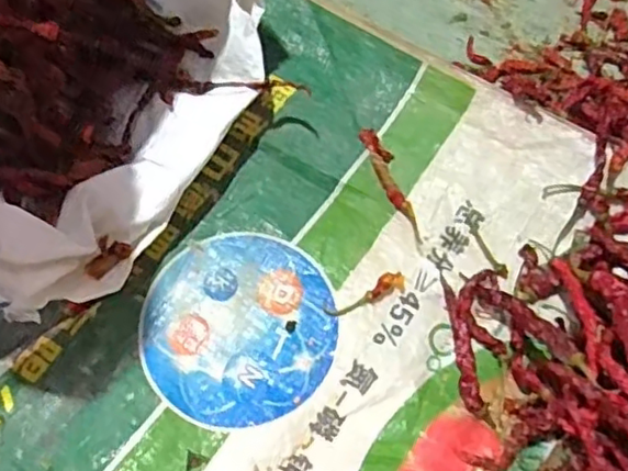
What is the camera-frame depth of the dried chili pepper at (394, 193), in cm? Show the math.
Edges: (367, 128), (420, 244)
True size parallel to the image plane ~ 10.2 cm
Size in the image = sqrt((420 - 367)**2 + (244 - 128)**2) = 128 px
Focal length ~ 690 px
Depth = focal length * true size / size in the image = 690 * 10.2 / 128 = 55.0 cm
